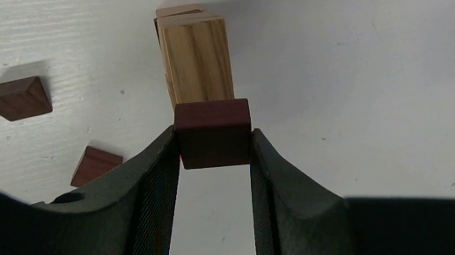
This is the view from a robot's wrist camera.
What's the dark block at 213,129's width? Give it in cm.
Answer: 2.9cm
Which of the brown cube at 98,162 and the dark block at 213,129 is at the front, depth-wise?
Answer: The dark block
